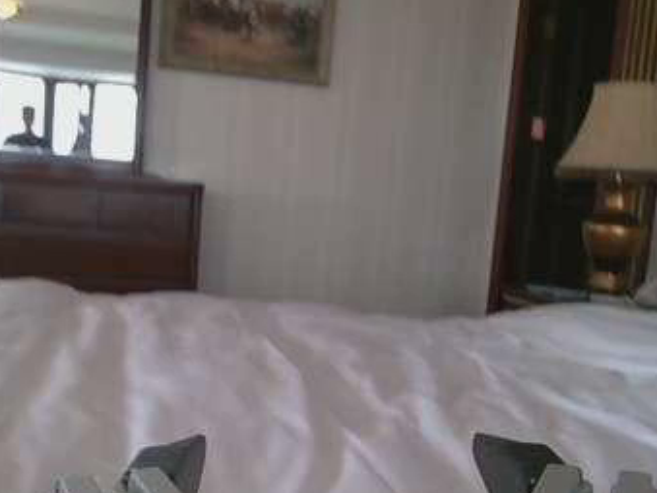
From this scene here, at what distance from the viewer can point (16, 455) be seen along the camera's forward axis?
620mm

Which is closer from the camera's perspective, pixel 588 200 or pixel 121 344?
pixel 121 344

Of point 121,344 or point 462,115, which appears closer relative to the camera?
point 121,344

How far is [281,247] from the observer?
12.123 feet

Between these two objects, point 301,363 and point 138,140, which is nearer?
point 301,363

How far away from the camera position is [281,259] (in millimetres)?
3699

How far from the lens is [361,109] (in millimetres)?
3746

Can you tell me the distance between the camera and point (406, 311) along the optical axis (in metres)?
3.901

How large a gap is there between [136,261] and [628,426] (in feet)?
7.827

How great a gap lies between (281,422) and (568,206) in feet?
10.811

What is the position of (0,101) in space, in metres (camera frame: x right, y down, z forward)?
(-1.402, -0.616, 3.255)

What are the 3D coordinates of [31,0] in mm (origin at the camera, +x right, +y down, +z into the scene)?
(-1260, -1040, 3253)

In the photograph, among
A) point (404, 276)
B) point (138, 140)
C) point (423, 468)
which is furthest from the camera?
point (404, 276)

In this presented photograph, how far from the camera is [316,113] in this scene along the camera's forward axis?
3.688 meters

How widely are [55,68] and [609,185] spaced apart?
231.2 centimetres

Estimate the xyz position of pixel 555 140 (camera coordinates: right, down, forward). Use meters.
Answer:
(1.102, -0.511, 3.804)

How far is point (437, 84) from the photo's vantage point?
3841 millimetres

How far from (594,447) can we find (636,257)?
6.950 feet

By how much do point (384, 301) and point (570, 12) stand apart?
1.652 m

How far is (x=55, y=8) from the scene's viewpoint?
3285mm

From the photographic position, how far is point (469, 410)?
2.984 ft

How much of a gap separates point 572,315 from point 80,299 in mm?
1005

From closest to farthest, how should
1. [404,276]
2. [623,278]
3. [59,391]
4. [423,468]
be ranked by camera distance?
[423,468] → [59,391] → [623,278] → [404,276]
